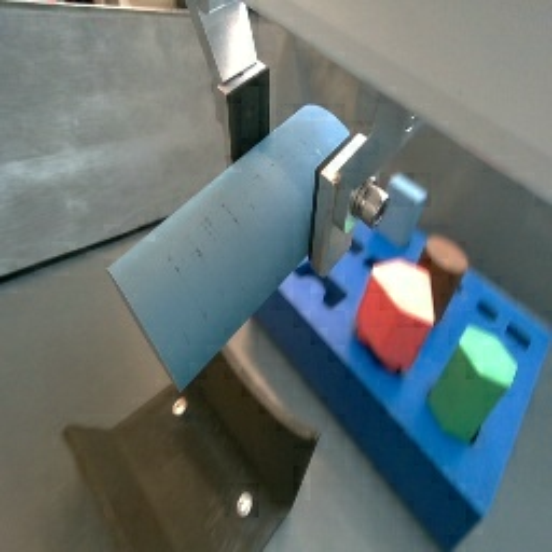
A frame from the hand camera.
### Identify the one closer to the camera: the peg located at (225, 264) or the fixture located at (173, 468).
the peg

